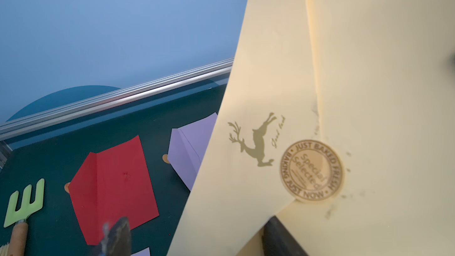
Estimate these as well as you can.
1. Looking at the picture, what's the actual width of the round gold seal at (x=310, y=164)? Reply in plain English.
Somewhere near 2.8 cm.
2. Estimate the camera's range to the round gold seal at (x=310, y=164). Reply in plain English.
Somewhere near 10.0 cm.
